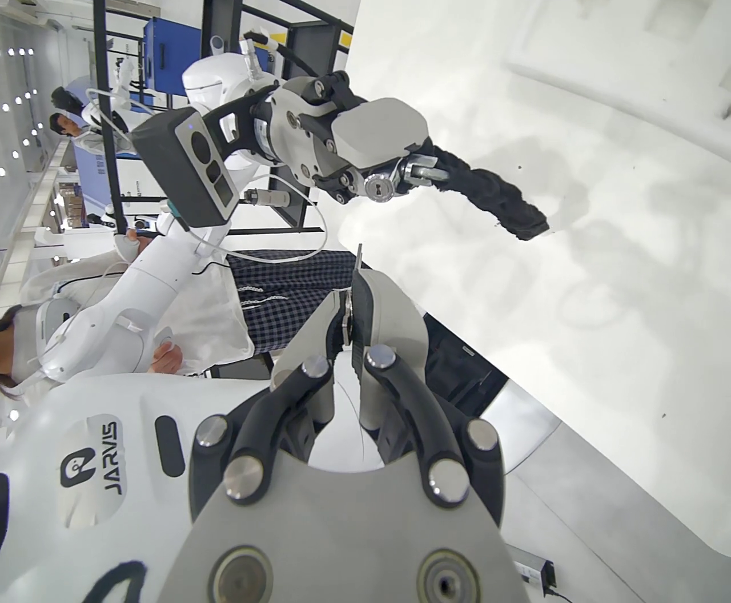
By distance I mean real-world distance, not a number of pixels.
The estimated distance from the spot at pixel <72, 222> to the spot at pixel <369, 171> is 613.0 cm.
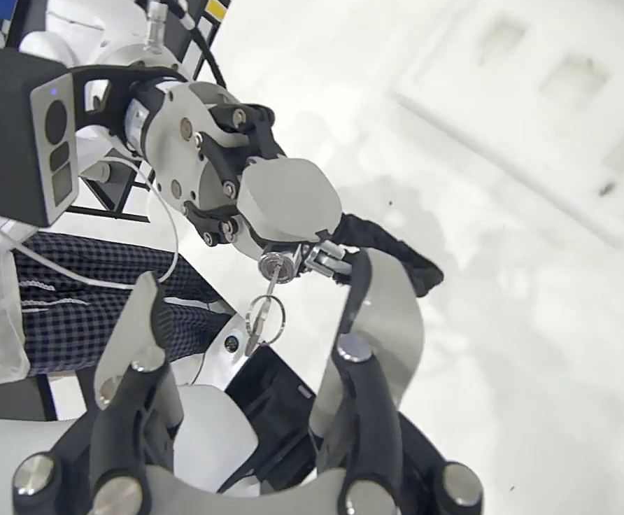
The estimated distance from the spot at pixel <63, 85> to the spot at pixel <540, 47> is 46.3 cm.
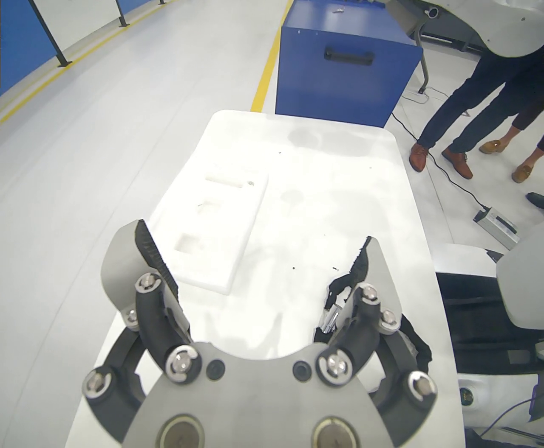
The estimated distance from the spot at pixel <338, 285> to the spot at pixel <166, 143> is 158.3 cm.
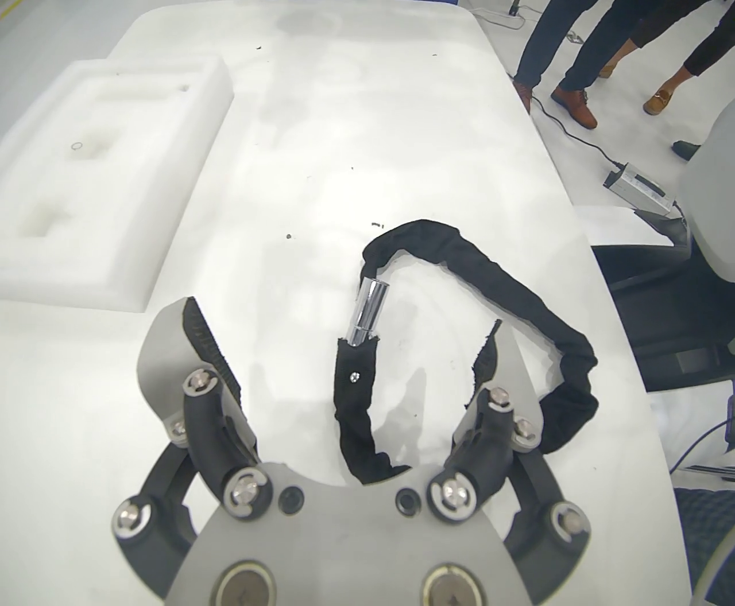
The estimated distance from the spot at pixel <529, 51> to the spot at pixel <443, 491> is 179.1 cm.
